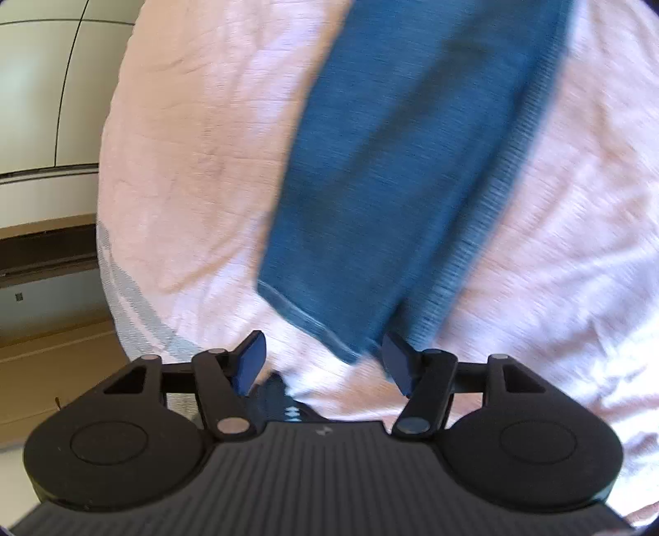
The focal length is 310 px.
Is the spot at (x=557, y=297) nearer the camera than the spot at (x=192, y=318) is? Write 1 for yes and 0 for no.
1
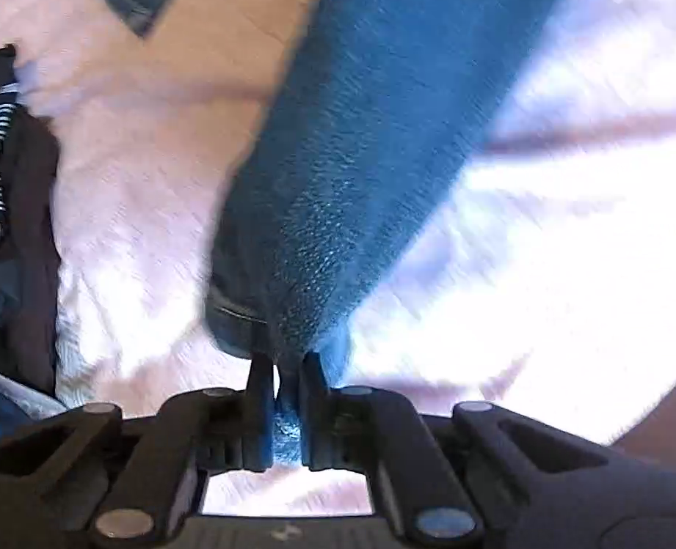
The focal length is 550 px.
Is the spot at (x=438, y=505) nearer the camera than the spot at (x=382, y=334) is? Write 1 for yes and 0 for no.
1
